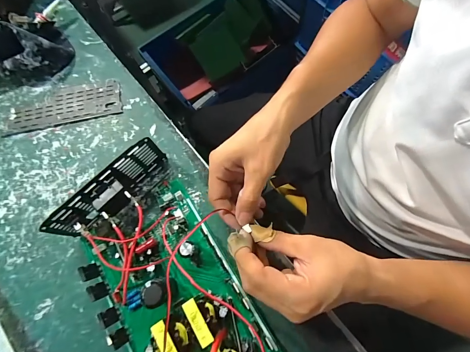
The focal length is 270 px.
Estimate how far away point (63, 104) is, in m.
0.365
